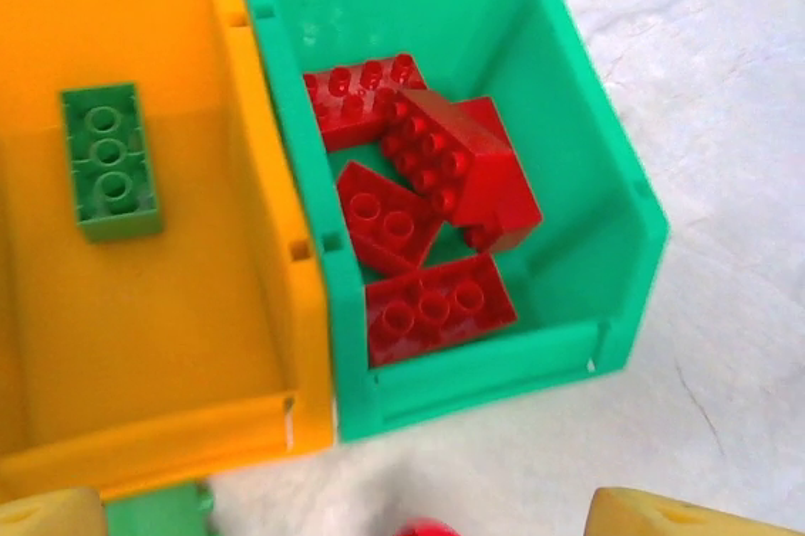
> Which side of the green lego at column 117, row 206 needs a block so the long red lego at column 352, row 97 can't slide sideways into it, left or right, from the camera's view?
Right
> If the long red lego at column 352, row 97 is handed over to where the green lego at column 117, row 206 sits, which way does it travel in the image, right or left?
Left
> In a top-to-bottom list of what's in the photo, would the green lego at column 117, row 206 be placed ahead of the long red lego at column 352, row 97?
No
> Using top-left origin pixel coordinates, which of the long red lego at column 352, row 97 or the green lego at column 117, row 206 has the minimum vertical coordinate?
The long red lego
